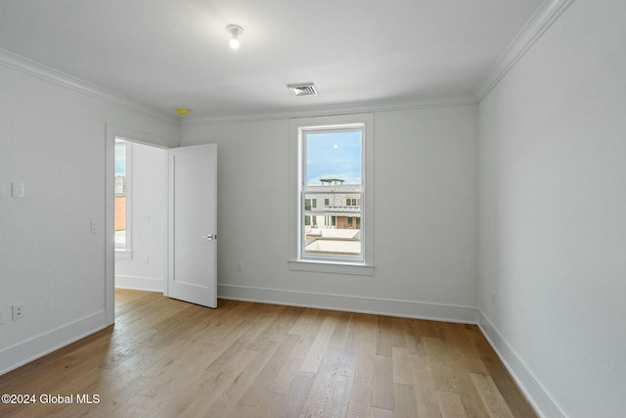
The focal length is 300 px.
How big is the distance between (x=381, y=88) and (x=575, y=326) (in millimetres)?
2506

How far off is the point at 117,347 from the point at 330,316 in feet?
7.09

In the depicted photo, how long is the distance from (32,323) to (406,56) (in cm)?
389

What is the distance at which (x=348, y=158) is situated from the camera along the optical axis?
3.84 meters

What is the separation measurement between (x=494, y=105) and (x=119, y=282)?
5.52m

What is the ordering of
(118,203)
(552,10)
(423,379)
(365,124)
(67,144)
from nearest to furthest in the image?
(552,10) → (423,379) → (67,144) → (365,124) → (118,203)

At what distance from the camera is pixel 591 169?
145 centimetres

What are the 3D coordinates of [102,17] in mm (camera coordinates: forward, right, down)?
(1874, -1334, -1214)

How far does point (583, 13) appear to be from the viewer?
149 centimetres

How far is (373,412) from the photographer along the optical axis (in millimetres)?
1914

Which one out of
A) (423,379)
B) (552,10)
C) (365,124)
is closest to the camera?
(552,10)

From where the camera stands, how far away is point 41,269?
2.63 m

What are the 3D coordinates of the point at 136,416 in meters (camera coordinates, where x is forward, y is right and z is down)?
(1.85, -1.10, 1.30)

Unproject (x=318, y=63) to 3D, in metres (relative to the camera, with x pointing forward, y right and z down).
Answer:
(2.53, 0.05, -1.25)

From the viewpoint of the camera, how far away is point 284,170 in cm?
391

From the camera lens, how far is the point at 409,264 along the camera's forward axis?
3.51 meters

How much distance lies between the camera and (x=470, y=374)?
2.34 metres

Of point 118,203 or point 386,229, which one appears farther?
point 118,203

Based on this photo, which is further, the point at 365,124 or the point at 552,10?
the point at 365,124

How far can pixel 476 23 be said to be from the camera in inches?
77.1

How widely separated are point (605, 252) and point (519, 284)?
993 millimetres

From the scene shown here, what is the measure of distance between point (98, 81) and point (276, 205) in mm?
2262
